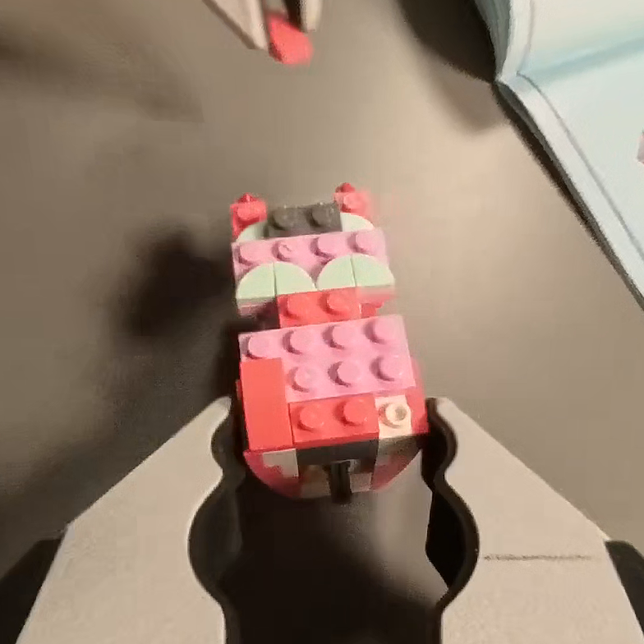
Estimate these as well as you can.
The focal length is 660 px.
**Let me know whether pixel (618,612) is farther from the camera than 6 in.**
No.

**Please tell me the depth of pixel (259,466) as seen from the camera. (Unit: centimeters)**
From where the picture was taken, pixel (259,466) is about 12.7 cm away.

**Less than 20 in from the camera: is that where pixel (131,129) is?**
Yes.

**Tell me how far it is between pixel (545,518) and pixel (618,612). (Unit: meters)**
In the real scene, pixel (545,518) and pixel (618,612) are separated by 0.019 m, point to point.

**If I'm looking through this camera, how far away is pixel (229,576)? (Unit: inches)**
The z-distance from the camera to pixel (229,576) is 5.6 in.

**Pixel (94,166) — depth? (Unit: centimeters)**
Pixel (94,166) is at a depth of 20.7 cm.

